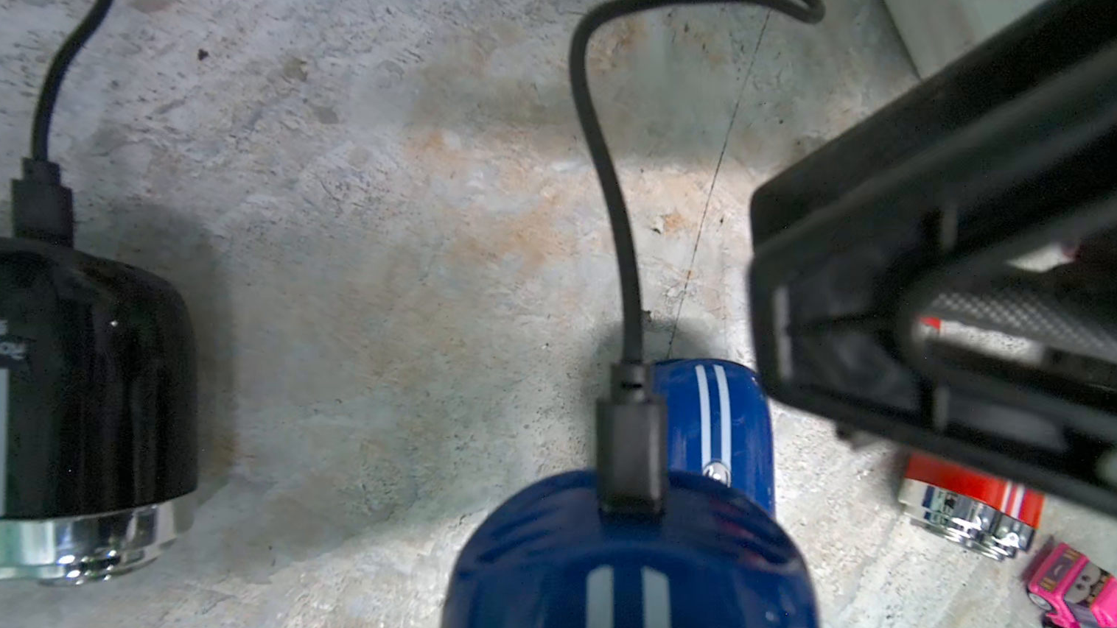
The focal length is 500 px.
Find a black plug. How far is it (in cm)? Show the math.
Location: (41, 200)
Opposite edges: (42, 160), (42, 241)
Size in pixels = 241 - 160 = 81 px
Actual size ≈ 1.7 cm
Distance = focal length · actual size / size in pixels = 500 · 1.7 / 81 = 10.5 cm
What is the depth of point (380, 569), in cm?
15.1
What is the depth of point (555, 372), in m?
0.166
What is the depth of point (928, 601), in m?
0.220
